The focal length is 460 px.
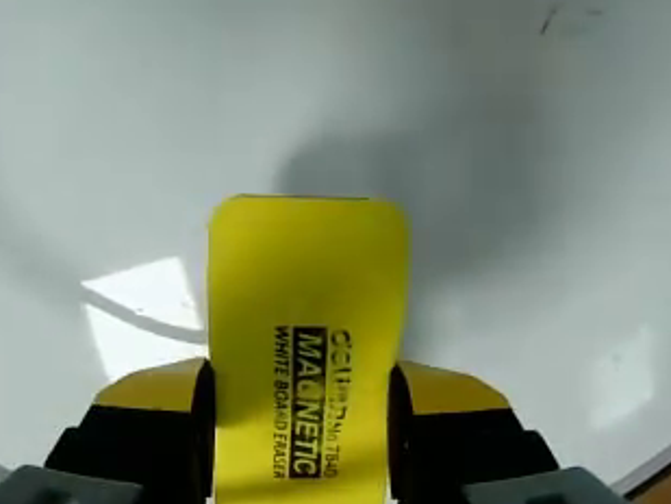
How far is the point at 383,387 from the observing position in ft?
0.348

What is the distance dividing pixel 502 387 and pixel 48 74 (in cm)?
23.9

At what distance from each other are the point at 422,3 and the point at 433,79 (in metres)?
0.032

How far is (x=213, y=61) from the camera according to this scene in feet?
0.522

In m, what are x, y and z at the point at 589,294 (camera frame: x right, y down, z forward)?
(0.117, 0.024, 0.189)

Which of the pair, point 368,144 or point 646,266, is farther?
point 646,266

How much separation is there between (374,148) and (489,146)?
0.048 metres

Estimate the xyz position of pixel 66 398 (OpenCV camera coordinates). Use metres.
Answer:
(-0.119, 0.072, 0.175)

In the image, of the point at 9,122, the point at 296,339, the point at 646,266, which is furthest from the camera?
the point at 646,266

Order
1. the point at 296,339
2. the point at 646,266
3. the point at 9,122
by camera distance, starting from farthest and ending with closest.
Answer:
the point at 646,266 → the point at 9,122 → the point at 296,339

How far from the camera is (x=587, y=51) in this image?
0.171m

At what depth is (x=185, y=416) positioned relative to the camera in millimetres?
80

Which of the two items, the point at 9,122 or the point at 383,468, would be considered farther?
the point at 9,122

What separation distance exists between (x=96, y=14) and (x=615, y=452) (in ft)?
1.120

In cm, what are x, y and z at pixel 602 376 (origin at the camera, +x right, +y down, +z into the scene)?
(13.4, 6.8, 19.7)

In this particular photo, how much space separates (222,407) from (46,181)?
0.126 meters

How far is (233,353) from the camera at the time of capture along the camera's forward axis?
10.3 cm

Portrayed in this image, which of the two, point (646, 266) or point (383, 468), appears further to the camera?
point (646, 266)

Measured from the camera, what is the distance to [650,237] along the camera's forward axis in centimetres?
18.8

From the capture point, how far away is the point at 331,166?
6.66 inches

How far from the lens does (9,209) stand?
0.526 feet

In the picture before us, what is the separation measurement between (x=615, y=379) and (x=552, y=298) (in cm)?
6.9

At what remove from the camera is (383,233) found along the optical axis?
10.4cm
